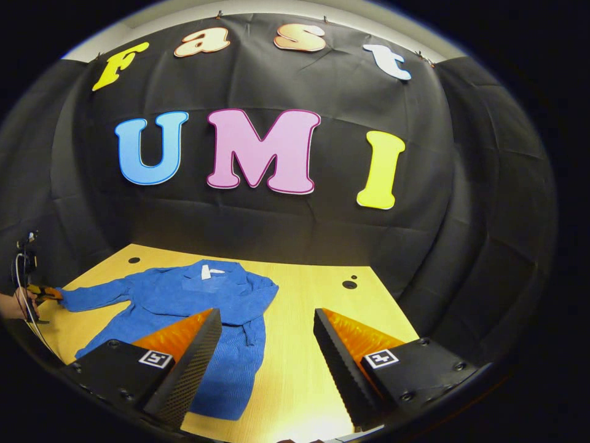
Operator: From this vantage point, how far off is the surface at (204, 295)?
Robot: 48.6 cm
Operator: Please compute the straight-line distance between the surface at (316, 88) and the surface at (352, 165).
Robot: 32.9 cm
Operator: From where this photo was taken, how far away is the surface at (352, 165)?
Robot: 63.0 cm
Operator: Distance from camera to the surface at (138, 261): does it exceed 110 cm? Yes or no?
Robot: no
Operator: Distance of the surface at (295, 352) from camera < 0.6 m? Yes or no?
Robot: yes
